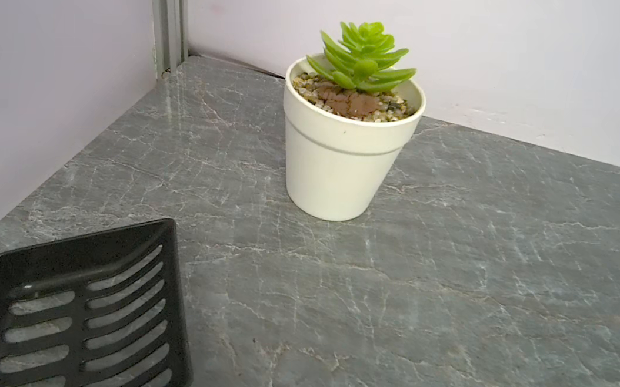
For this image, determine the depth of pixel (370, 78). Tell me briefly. The estimated depth of pixel (370, 78) from the camera is 26.0 cm.
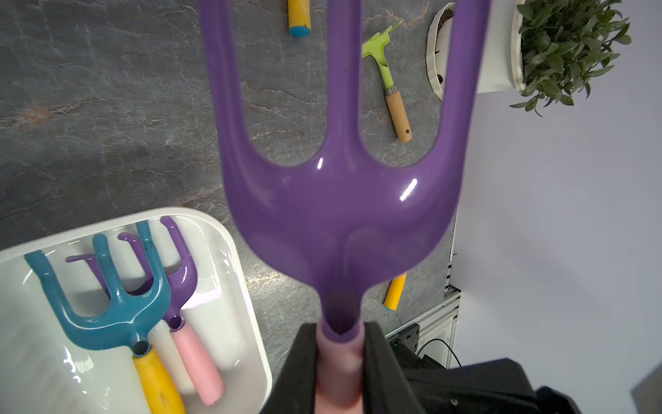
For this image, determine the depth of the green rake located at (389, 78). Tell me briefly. The estimated depth of the green rake located at (389, 78) from the camera is 36.5 cm.
